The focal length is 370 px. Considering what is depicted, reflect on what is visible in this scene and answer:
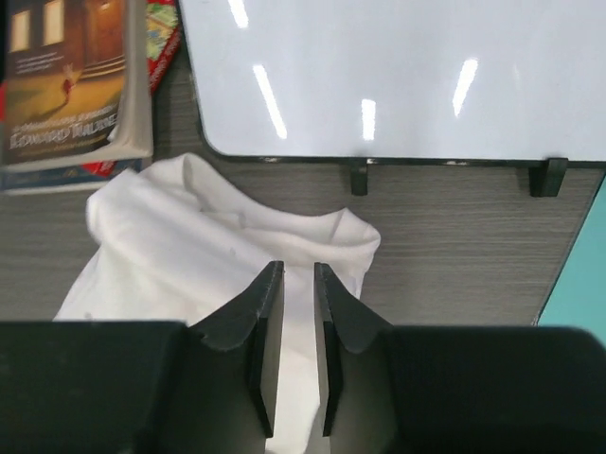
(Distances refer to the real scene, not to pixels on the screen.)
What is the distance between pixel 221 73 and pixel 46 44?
0.17m

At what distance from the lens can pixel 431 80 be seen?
0.855 feet

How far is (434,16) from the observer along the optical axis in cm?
24.1

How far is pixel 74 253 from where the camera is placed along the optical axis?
344 mm

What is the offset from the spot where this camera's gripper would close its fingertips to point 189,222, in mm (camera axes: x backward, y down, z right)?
(-125, -21, -82)

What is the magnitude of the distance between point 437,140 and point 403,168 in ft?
0.14

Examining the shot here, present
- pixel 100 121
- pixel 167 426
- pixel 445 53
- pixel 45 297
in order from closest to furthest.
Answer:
pixel 167 426
pixel 445 53
pixel 100 121
pixel 45 297

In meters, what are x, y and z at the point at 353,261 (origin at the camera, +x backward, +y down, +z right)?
(-0.292, 0.027, 0.039)

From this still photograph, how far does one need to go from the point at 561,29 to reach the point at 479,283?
185 millimetres

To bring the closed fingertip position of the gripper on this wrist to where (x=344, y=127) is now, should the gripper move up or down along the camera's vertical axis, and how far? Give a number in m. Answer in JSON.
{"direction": "up", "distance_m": 0.095}

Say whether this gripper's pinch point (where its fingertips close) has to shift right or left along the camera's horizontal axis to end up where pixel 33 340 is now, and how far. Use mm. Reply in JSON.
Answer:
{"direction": "left", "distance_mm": 22}

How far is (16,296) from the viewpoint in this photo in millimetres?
346

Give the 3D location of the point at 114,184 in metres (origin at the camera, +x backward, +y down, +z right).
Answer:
(-0.276, -0.031, -0.143)

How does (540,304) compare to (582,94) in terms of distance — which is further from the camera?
(540,304)

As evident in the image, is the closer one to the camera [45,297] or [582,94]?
[582,94]

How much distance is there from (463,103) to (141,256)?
0.25m

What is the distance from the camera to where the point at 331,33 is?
254 mm

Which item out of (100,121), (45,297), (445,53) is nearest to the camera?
(445,53)

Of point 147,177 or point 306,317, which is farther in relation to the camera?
point 147,177

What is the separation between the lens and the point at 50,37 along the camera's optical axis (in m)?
0.32

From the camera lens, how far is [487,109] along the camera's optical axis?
10.43 inches

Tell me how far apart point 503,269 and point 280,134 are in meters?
0.21

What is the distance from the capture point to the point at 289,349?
263 mm

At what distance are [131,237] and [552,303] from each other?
0.32 m

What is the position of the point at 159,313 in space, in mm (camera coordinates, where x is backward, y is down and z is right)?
(-279, 66, -109)

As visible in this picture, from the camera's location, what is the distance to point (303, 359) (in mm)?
265

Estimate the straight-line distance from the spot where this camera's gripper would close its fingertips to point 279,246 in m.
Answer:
0.16
